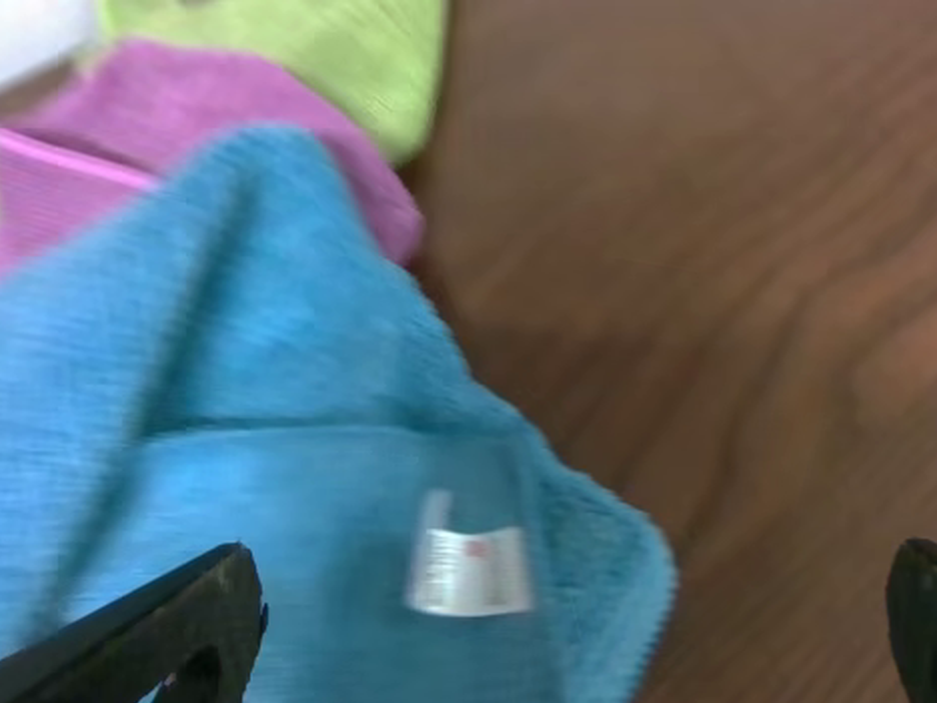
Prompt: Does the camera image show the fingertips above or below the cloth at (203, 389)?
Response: The fingertips appear below the cloth at (203, 389) in the camera image.

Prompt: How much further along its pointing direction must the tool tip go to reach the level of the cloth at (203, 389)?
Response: 67 millimeters from the fingertips.

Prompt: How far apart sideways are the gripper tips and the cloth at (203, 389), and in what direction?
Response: Best guess: 88 millimeters left.

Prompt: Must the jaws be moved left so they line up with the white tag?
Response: yes

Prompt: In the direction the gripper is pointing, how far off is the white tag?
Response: Close to 37 millimeters.

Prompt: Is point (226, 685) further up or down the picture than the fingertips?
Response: Point (226, 685) is further down in the picture.

